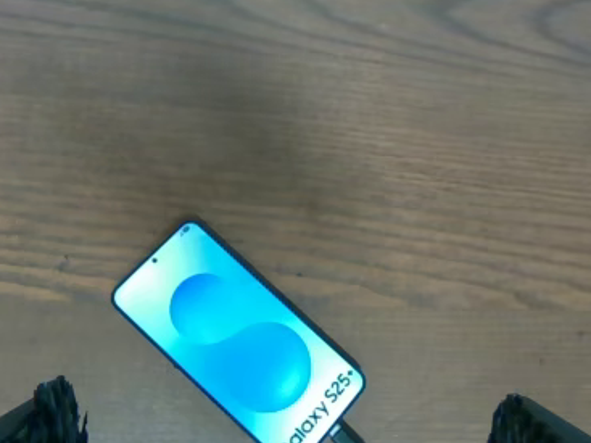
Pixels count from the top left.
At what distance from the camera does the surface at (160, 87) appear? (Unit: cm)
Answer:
38.0
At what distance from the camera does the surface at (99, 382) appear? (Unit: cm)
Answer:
31.0
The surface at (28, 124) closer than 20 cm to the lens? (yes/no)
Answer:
No
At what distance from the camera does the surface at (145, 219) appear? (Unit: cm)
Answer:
34.7
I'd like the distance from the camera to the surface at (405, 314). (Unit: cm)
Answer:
35.4
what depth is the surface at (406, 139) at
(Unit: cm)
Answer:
39.8
